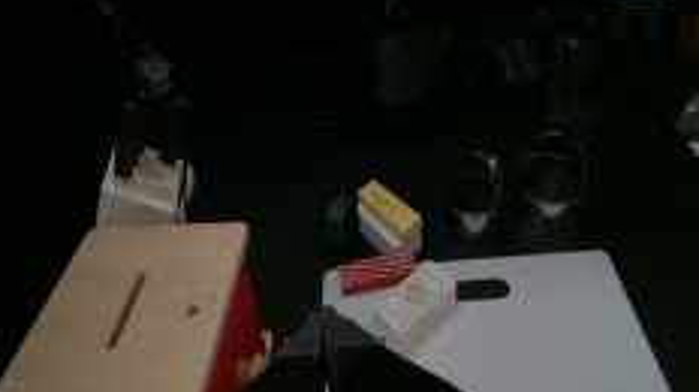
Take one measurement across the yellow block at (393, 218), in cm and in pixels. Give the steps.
Actual span ≈ 6.2 cm
Endpoints: (360, 218), (420, 218)
Apparent span = 420 − 360 = 60 px
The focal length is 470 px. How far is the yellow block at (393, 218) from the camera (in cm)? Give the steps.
Distance = focal length × actual span / apparent span = 470 × 6.2 / 60 = 48.6 cm
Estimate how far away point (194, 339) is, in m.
0.32
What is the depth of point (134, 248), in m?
0.38
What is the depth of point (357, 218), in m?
0.50
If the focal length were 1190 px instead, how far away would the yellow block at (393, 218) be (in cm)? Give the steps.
Distance = focal length × actual span / apparent span = 1190 × 6.2 / 60 = 123.0 cm
